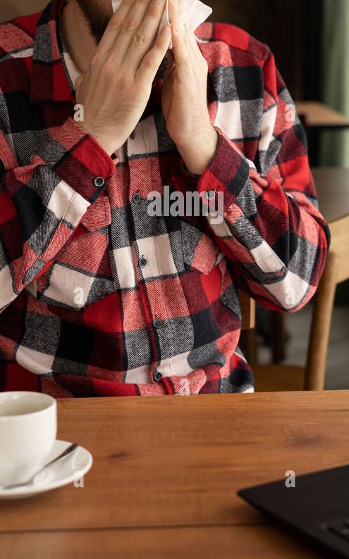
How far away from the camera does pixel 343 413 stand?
115 centimetres

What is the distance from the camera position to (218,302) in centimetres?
151

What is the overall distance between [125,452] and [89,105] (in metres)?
0.49

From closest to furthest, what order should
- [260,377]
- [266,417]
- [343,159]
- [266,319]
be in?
[266,417], [260,377], [266,319], [343,159]

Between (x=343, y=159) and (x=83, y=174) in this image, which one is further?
(x=343, y=159)

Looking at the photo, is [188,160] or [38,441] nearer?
[38,441]

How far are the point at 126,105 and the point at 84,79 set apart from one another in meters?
0.07

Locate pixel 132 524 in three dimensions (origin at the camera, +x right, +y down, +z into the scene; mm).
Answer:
(-37, 213, 907)

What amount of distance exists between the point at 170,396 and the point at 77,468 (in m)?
0.25

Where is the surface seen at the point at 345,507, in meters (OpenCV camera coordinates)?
(0.15, 0.20, 0.90)

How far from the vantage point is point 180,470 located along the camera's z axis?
3.33ft

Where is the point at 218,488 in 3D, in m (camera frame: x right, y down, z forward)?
(0.04, 0.20, 0.98)

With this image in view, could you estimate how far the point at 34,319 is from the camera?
1.43 meters

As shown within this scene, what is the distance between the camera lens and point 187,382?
4.73 ft

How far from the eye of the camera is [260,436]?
1.09m

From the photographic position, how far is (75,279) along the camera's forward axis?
1.40 metres

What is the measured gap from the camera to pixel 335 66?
14.5ft

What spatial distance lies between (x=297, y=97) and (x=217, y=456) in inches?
179

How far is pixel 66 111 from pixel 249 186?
28cm

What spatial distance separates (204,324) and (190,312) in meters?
0.03

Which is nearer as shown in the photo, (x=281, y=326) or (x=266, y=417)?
(x=266, y=417)

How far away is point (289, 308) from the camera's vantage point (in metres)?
1.48

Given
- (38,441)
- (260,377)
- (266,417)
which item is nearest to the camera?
(38,441)
